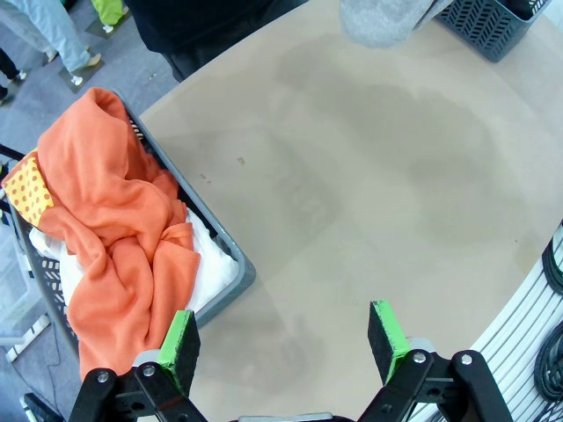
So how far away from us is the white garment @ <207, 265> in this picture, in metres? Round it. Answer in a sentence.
Along the camera's viewing axis, the white garment @ <207, 265> is 0.31m out.
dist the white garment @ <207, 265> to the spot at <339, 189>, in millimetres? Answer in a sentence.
The straight-line distance between the white garment @ <207, 265> and the spot at <339, 189> is 204mm.
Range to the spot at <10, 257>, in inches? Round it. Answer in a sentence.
Along the camera's viewing axis, the spot at <10, 257> is 53in out.
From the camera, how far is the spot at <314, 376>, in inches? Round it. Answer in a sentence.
Relative to the camera, the spot at <314, 376> sits at a depth of 14in.
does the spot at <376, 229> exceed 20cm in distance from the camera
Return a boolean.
true
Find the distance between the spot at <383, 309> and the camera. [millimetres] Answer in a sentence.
The spot at <383, 309> appears at a camera distance of 123mm.
